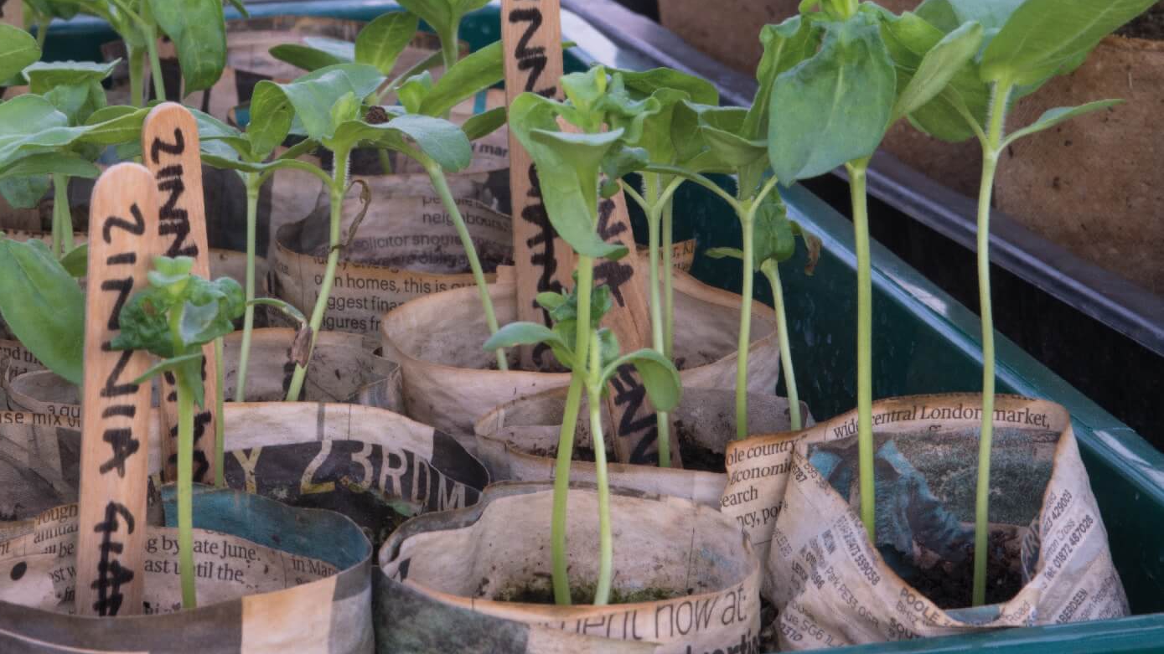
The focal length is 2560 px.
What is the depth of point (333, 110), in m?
0.48
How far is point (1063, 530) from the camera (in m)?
0.44
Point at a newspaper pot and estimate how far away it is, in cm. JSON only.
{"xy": [161, 648], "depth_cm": 40.2}
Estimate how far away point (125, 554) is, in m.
0.44
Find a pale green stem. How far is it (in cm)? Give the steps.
Position in the image: (986, 347)
Opposite edges: (978, 604), (995, 84)
Size in pixels = √((995 − 978)² + (604 − 84)²) = 520 px
Physical size ≈ 9.1 cm
Distance from the camera = focal length × physical size / size in pixels = 2560 × 9.1 / 520 = 44.8 cm
